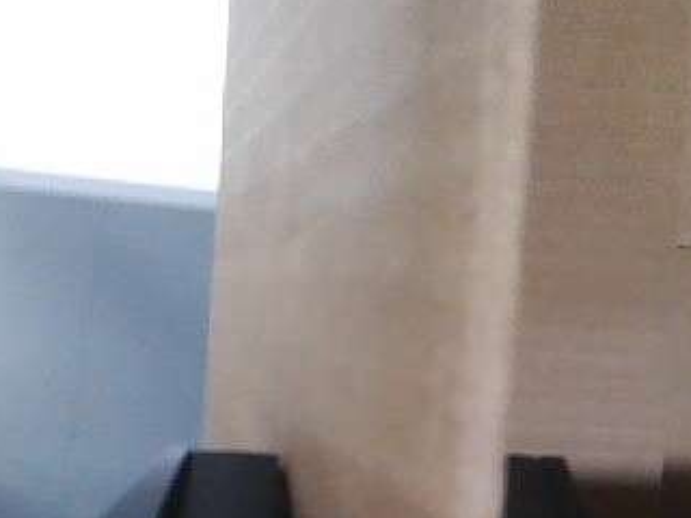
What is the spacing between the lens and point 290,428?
114mm

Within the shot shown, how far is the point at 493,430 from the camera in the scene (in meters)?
0.070

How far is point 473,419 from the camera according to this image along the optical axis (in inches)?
2.78

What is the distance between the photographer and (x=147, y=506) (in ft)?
0.318

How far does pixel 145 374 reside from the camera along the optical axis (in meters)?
1.255

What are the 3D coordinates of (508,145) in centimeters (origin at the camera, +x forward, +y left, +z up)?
(7.1, -1.1, 0.7)

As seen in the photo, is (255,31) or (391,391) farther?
(255,31)

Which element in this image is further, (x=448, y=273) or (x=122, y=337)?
(x=122, y=337)

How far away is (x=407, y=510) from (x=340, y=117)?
4.3cm

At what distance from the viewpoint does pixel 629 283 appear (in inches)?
12.79

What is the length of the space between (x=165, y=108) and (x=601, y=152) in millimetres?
232

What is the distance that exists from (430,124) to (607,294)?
0.830 ft

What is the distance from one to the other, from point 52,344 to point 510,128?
1.233m

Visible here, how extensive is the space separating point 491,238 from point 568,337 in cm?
25.1

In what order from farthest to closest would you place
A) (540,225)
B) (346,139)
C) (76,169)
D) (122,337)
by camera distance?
(122,337), (76,169), (540,225), (346,139)

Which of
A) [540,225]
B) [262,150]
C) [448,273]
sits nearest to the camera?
[448,273]

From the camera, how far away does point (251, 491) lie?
0.102 meters

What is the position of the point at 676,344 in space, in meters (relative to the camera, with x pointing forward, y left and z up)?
(0.332, -0.103, -0.027)

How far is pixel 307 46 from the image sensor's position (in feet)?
0.407

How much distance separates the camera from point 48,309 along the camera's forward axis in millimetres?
1260

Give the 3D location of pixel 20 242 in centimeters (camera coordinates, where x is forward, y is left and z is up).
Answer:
(128.6, 39.1, 1.9)

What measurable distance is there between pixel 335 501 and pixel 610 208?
0.819 ft

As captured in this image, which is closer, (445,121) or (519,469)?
(445,121)
